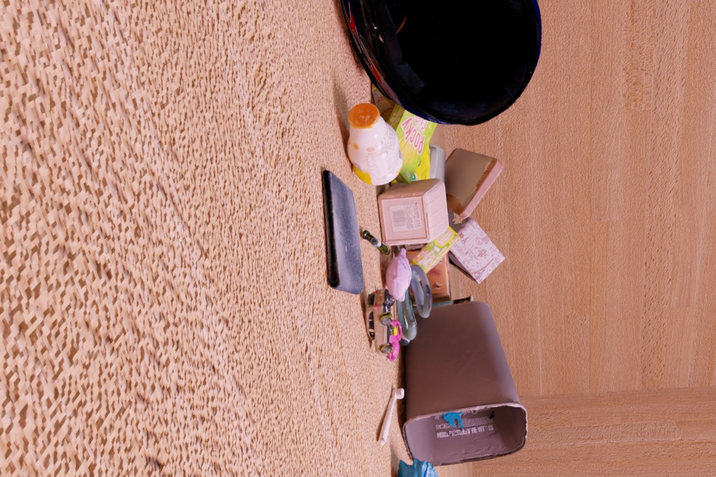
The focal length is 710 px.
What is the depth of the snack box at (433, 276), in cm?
138.1
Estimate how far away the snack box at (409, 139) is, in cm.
108.8
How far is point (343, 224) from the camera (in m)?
0.735
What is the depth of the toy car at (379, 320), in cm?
89.0
